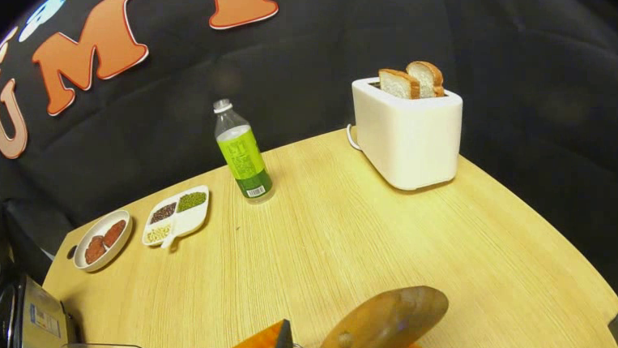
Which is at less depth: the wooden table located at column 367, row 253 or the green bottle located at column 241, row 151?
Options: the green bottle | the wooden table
the wooden table
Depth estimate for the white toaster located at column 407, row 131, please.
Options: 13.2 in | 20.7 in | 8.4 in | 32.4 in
13.2 in
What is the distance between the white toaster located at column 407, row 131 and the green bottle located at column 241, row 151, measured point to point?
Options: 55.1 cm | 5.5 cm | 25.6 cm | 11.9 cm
25.6 cm
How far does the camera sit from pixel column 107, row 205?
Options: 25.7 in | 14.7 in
25.7 in
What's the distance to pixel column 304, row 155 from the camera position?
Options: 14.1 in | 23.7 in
23.7 in
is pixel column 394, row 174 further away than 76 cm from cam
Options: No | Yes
No
